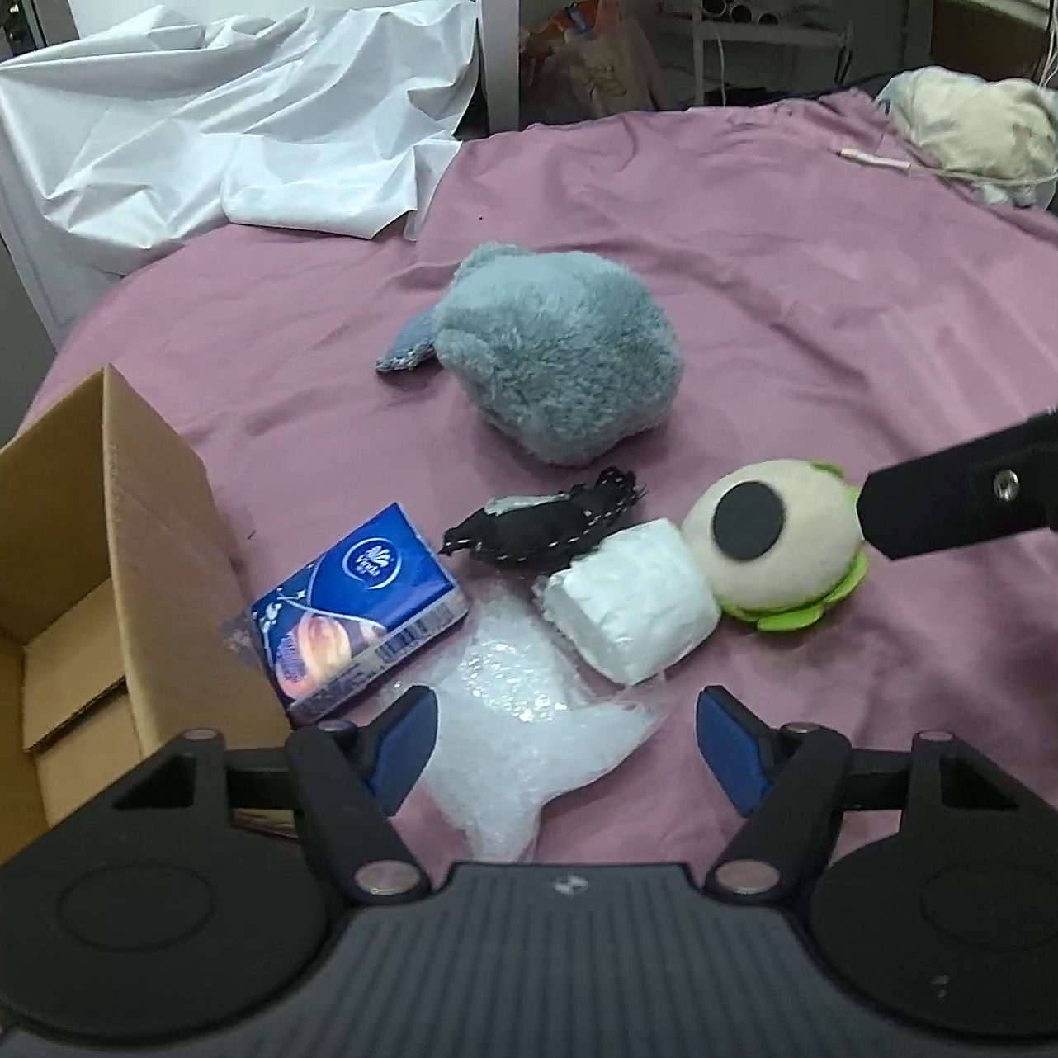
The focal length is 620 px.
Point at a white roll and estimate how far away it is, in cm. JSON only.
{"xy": [633, 607], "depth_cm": 16.8}
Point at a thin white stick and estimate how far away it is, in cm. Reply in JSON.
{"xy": [876, 158], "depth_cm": 41.6}
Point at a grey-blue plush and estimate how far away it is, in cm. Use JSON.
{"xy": [554, 368], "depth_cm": 18.9}
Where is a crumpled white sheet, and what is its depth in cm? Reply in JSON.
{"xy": [237, 141], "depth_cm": 49.6}
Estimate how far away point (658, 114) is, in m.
0.48
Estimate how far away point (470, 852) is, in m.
0.17
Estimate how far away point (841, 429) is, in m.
0.23
